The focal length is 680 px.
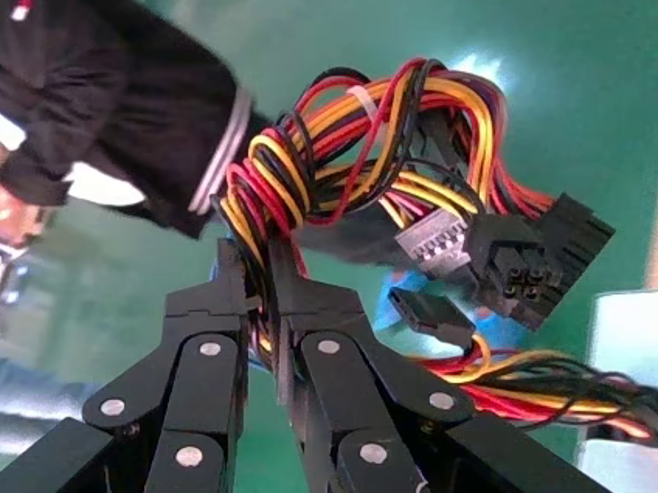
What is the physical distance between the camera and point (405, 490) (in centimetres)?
9.0

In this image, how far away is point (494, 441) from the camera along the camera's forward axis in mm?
105

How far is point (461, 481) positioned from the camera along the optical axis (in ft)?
0.34

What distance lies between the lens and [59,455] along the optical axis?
90 millimetres

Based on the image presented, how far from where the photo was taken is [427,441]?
110 millimetres

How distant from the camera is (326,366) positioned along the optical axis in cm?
11.7
